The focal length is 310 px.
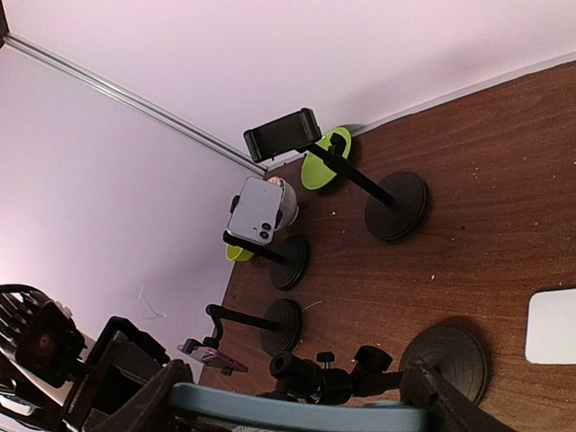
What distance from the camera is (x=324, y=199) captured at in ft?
2.002

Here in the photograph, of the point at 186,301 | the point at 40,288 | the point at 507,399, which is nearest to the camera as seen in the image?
the point at 507,399

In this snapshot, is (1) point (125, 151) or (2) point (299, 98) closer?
(2) point (299, 98)

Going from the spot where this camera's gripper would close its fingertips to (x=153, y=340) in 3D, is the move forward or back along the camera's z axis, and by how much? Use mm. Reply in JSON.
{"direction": "forward", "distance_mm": 109}

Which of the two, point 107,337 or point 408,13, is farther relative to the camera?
point 408,13

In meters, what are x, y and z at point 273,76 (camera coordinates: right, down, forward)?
(-0.038, -0.273, 0.568)

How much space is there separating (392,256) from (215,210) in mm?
595

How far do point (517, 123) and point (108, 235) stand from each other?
877mm

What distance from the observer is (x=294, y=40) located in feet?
1.523

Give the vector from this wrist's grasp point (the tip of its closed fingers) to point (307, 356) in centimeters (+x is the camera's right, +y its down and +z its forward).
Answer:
(2.3, 17.8, 36.7)

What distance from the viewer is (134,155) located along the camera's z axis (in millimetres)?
751

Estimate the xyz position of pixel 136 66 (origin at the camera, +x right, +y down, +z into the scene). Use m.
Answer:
(-0.383, -0.363, 0.623)

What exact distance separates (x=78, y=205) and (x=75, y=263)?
0.147m

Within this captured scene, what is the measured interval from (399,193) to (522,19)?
1.054 ft

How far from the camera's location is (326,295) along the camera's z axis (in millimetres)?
490

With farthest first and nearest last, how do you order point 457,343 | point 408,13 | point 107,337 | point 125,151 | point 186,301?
point 186,301 → point 125,151 → point 408,13 → point 457,343 → point 107,337

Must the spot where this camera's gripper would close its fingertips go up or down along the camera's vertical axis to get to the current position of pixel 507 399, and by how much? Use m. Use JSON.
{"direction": "down", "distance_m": 0.127}

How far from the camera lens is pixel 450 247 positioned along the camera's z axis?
34.3 cm

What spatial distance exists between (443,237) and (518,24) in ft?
1.055

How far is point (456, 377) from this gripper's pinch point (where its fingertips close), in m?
0.268

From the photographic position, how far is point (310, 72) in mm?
528

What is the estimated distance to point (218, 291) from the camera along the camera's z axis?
2.801 feet

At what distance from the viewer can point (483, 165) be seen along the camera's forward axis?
0.343m

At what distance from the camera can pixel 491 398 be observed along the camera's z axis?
22.1 centimetres

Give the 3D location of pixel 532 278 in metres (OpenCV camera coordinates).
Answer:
(0.247, 0.067, 0.242)

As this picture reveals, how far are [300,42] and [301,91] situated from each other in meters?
0.128

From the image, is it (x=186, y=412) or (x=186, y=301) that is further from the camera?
(x=186, y=301)
